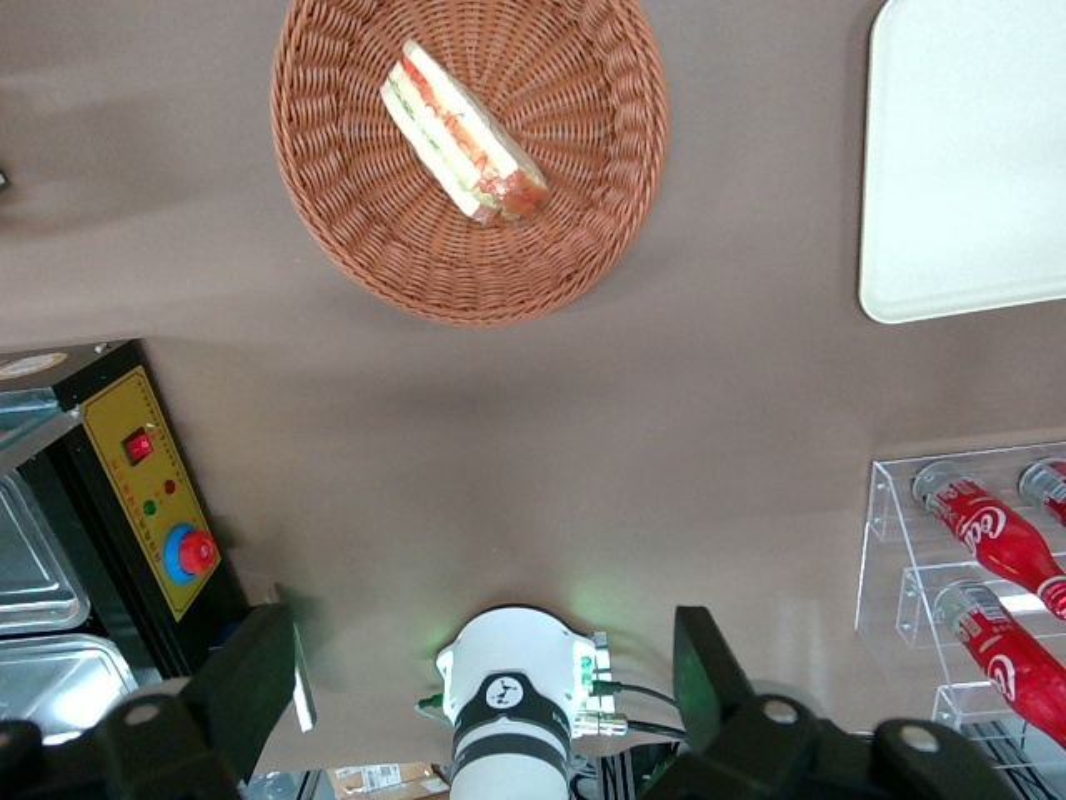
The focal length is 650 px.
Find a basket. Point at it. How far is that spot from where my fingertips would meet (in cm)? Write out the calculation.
Where the fingertips would meet: pixel (489, 615), depth ~ 16.3 cm
Basket: pixel (343, 209), depth ~ 52.8 cm
Ahead = object depth - fingertip depth = 52.8 - 16.3 = 36.5 cm
Right of the fingertips ~ -14.7 cm
Down from the fingertips ~ -21.6 cm
Straight-line distance = sqrt(ahead**2 + right**2 + down**2) = sqrt(36.5**2 + (-14.7)**2 + (-21.6)**2) = 44.9 cm
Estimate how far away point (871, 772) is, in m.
0.10
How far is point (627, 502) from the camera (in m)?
0.68
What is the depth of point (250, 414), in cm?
64.0
